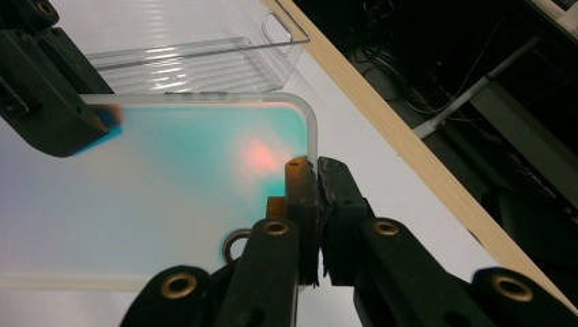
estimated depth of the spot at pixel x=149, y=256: 0.16 meters
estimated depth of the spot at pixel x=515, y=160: 1.77 meters
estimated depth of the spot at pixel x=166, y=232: 0.16 meters
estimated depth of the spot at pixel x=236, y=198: 0.15 meters
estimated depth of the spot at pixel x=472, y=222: 0.40 meters
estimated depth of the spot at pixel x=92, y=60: 0.28 meters
